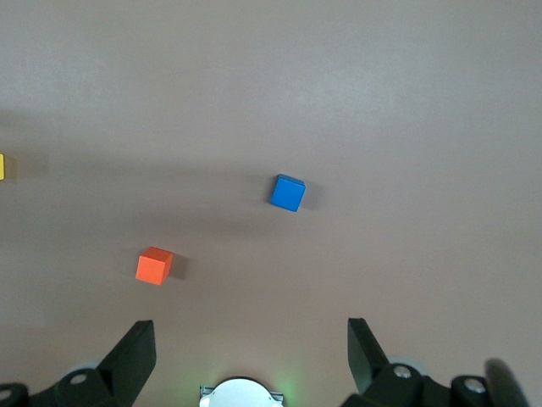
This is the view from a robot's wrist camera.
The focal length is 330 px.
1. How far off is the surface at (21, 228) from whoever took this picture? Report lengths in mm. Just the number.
659
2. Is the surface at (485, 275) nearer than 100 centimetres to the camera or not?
yes
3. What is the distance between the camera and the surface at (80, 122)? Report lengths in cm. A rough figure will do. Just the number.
60
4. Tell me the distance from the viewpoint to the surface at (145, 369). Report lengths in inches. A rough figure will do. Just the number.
5
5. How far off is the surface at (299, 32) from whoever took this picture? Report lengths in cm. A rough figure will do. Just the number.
55
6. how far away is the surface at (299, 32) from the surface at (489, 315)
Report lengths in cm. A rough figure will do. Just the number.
67
